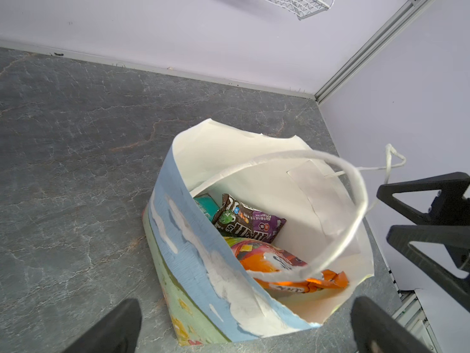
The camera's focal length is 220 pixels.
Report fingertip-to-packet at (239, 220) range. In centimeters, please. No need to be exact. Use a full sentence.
The Euclidean distance from the gripper fingertips to the packet at (239, 220) is 21 cm.
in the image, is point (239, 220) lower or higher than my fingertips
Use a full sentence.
Point (239, 220) is higher in the image.
